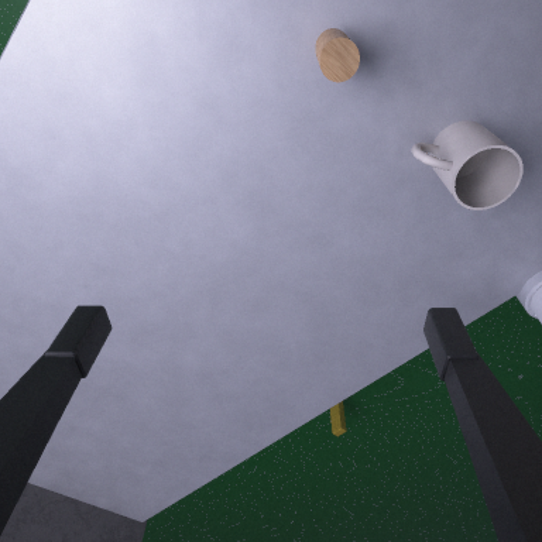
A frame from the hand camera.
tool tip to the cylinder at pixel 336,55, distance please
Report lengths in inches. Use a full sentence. The gap between the jaw tips and the cylinder at pixel 336,55 is about 12.0 inches.
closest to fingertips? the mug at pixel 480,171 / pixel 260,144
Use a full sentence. Between the mug at pixel 480,171 and pixel 260,144, my fingertips are closest to pixel 260,144.
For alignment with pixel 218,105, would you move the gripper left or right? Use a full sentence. Pixel 218,105 is positioned to the gripper's left.
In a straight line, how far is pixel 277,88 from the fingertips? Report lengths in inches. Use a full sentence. Distance from the claw tips to pixel 277,88 is estimated at 14.8 inches.
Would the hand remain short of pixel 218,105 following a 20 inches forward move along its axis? no
